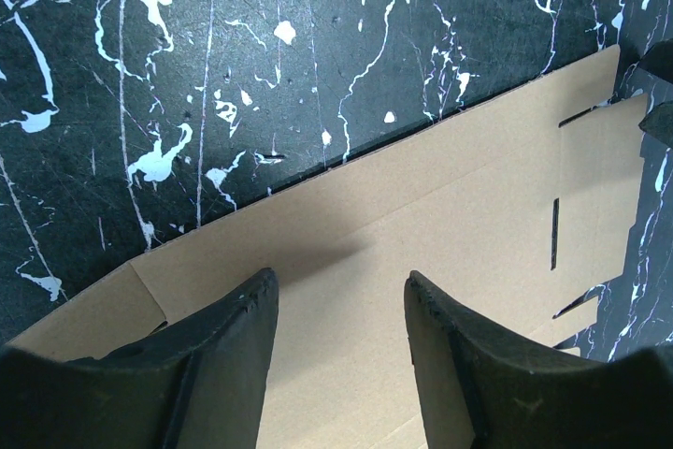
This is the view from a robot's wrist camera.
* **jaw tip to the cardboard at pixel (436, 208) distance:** 2.3 in
